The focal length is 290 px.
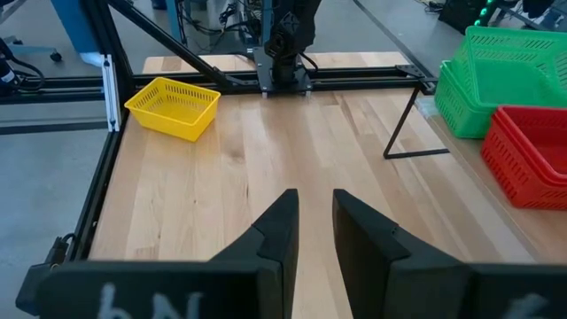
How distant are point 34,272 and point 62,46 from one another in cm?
250.8

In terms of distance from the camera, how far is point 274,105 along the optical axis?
66.7 centimetres

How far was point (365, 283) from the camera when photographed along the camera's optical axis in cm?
7.3

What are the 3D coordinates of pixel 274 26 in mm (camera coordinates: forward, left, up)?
(603, 17, 278)

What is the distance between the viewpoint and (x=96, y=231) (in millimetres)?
421

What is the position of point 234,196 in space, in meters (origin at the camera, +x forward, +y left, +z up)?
(0.483, 0.081, -0.066)

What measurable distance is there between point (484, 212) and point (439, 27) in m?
3.51

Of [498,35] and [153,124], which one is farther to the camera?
[153,124]

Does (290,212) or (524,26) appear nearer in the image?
(290,212)

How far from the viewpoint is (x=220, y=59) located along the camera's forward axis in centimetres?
78.5

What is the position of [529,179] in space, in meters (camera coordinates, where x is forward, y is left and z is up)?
(0.303, -0.265, -0.024)

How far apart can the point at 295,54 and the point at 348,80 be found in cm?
17.3

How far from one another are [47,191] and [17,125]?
23.93 inches

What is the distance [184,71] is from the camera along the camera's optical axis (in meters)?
0.73

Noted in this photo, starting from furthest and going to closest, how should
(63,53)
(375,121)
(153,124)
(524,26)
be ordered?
(524,26) > (63,53) > (375,121) > (153,124)

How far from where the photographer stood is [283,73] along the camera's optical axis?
67.4 cm

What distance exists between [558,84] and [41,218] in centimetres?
167.5

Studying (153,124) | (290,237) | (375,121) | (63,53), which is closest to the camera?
(290,237)

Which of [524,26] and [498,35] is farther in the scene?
[524,26]

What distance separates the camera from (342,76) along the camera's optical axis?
75.6cm

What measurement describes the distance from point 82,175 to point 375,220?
1.65 m

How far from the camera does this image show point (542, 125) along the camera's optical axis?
1.190ft

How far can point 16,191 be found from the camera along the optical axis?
1.29m
